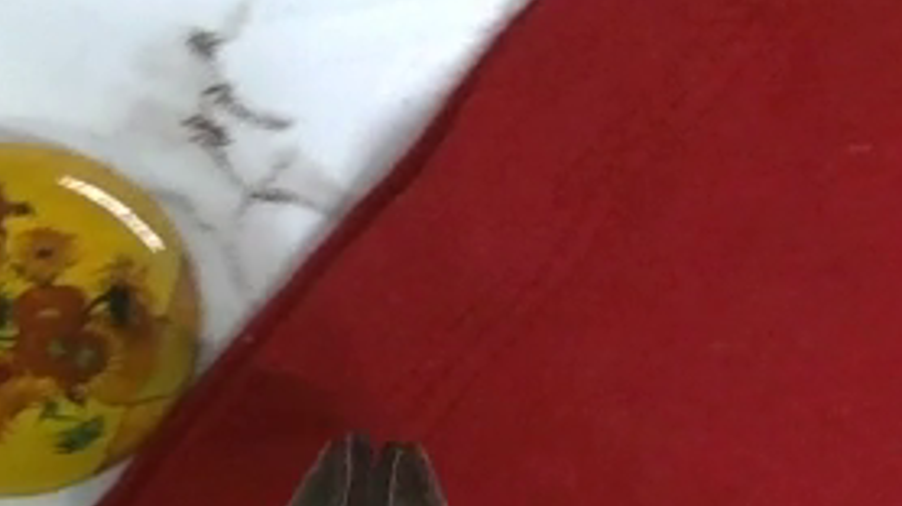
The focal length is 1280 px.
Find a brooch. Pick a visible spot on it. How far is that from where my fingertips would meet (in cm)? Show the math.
Where the fingertips would meet: at (375, 474), depth ≈ 14.9 cm
Brooch: at (1, 316), depth ≈ 14.4 cm
Ahead = object depth - fingertip depth = 14.4 - 14.9 = -0.5 cm
Right of the fingertips ≈ -4.2 cm
Down from the fingertips ≈ -1.8 cm
Distance = sqrt(ahead^2 + right^2 + down^2) = sqrt((-0.5)^2 + (-4.2)^2 + (-1.8)^2) = 4.6 cm
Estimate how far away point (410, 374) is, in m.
0.161
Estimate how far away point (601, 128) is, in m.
0.157
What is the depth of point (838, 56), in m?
0.161
